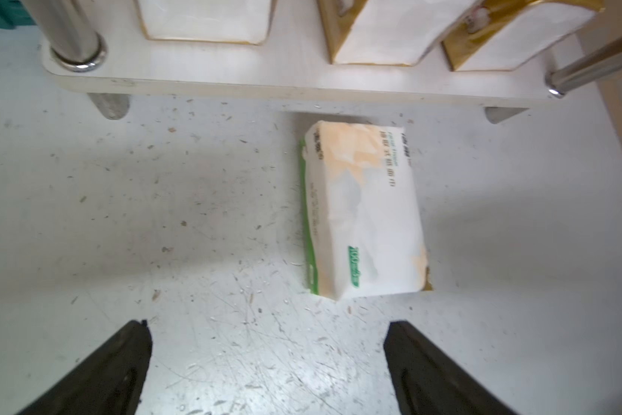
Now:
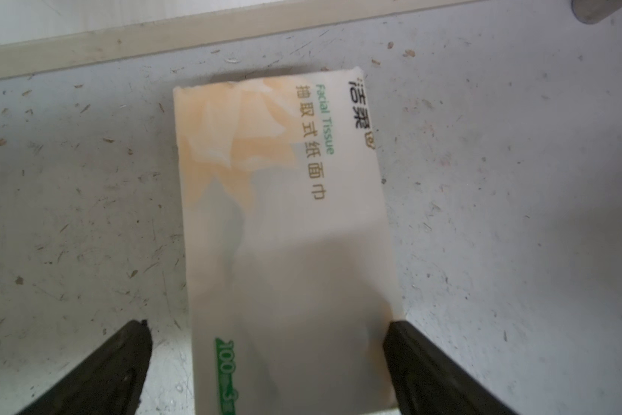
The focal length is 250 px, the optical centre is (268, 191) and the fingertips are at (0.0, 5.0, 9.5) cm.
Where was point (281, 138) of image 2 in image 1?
[375, 154]
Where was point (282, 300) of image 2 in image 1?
[377, 231]
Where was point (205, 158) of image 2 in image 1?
[340, 158]
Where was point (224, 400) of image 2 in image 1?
[353, 276]
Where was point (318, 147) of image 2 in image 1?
[391, 161]
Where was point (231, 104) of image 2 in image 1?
[352, 134]
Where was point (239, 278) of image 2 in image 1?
[359, 218]
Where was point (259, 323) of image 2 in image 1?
[367, 241]
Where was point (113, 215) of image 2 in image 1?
[246, 189]
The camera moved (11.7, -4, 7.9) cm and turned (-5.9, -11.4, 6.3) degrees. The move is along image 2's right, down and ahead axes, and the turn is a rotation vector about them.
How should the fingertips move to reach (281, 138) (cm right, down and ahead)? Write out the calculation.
Same point in image 1: (375, 154)
Lens distortion: small
Without the rotation = (375, 154) rotated by (5.9, 11.4, -6.3) degrees = (437, 105)
Shift in x = 437 − 281 = 156 px
Pixels from centre = 437 − 268 = 169 px
Depth = (focal length × move right − pixels from centre × move ahead) / shift = (250 × 11.7 − 169 × 7.9) / 156 = (2925 − 1335.1) / 156 = 1589.9 / 156 = 10.2 cm
Right of the camera = (x − centre x) × depth / focal length = (281 − 268) × 10.2 / 250 = 0.5 cm
Down from the camera = (y − centre y) × depth / focal length = (138 − 191) × 10.2 / 250 = -2.2 cm
From the fingertips = (right, down, depth) − fingertips = (0.5, -2.2, 10.2) − (0.0, 5.0, 9.5) = (0.5, -7.2, 0.7) cm
Would the fingertips close on that exact spot? no
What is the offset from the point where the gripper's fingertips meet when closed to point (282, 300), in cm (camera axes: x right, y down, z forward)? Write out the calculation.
Same point in image 1: (377, 231)
Lens distortion: small
Without the rotation = (377, 231) rotated by (5.9, 11.4, -6.3) degrees = (444, 192)
Shift in x = 444 − 282 = 162 px
Pixels from centre = 444 − 268 = 176 px
Depth = (focal length × move right − pixels from centre × move ahead) / shift = (250 × 11.7 − 176 × 7.9) / 162 = (2925 − 1390.4) / 162 = 1534.6 / 162 = 9.5 cm
Right of the camera ≈ 0.5 cm
Down from the camera ≈ 3.8 cm
From the fingertips = (right, down, depth) − fingertips = (0.5, 3.8, 9.5) − (0.0, 5.0, 9.5) = (0.5, -1.2, 0.0) cm
Would the fingertips close on that exact spot? maybe
